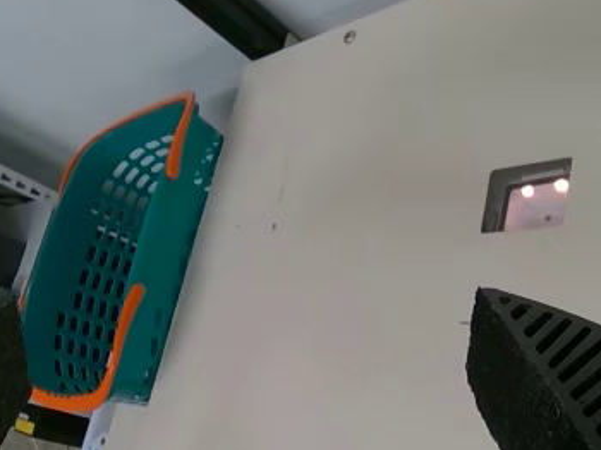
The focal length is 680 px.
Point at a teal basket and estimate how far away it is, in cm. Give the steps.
Position in the image: (103, 291)
Edges: (69, 411), (156, 106)
Size in pixels = sqrt((156 - 69)^2 + (411 - 106)^2) = 317 px
Physical size: about 39.6 cm
Depth = focal length * physical size / size in pixels = 680 * 39.6 / 317 = 84.9 cm
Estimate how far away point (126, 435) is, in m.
0.879
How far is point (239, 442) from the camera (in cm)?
60.5
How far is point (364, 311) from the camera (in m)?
0.548
